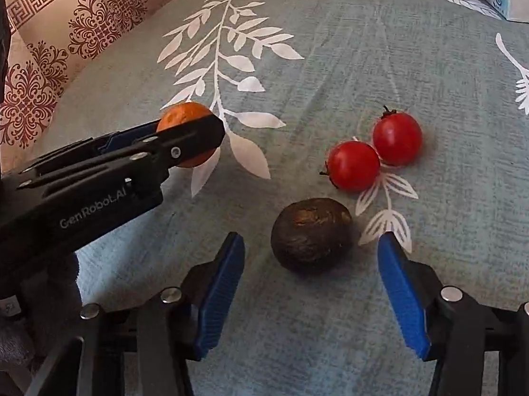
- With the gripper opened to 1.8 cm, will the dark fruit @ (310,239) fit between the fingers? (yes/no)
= No
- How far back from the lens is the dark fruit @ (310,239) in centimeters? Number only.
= 12.2
